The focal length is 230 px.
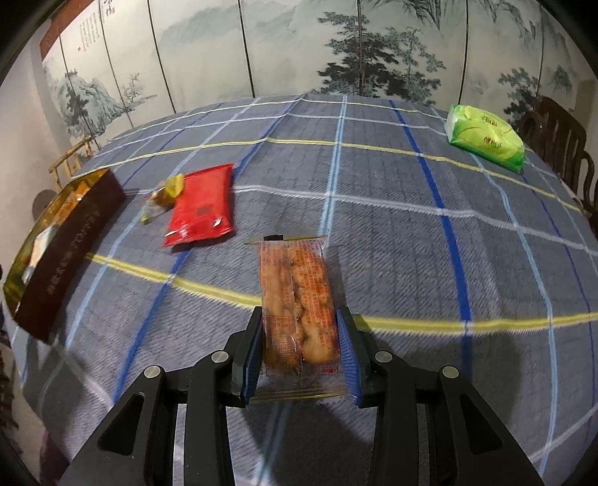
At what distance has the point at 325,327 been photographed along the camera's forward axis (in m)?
0.109

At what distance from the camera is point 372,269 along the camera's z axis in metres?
0.147

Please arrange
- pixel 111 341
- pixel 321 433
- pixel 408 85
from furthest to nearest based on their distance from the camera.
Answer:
pixel 408 85, pixel 111 341, pixel 321 433

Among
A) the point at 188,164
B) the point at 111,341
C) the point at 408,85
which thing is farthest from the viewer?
the point at 408,85

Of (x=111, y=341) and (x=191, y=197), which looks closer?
(x=111, y=341)

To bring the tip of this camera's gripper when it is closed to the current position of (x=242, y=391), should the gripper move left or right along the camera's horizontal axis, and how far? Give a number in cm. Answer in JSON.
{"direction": "left", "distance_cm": 2.0}

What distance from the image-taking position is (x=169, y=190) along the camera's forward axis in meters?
0.199

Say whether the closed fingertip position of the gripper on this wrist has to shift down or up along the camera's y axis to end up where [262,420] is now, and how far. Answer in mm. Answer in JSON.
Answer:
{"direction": "down", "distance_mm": 50}

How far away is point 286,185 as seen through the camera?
211 millimetres

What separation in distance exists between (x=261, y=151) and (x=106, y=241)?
0.711 feet

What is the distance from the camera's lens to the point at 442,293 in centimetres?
13.0

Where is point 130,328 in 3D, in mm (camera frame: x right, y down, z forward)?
(-126, 56, 129)

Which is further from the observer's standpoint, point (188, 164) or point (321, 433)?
point (188, 164)

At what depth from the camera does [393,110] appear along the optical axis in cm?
35.8

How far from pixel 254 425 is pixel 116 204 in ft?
0.991

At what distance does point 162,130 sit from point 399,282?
582 mm

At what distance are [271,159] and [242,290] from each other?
16.6 centimetres

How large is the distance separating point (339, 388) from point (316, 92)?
1066mm

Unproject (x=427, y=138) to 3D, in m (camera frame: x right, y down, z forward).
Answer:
(0.190, -0.172, 0.274)

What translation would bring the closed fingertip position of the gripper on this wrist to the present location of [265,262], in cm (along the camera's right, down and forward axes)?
(-2.0, -3.1, -0.3)

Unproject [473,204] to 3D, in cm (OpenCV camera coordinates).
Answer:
(17.5, -4.9, 18.0)

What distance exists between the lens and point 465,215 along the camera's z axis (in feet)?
0.559

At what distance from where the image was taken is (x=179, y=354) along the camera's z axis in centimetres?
11.9

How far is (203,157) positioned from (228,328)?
0.245 m

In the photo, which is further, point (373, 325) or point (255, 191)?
point (255, 191)

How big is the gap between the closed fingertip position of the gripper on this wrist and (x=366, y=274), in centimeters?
5.0

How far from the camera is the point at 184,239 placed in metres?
0.166
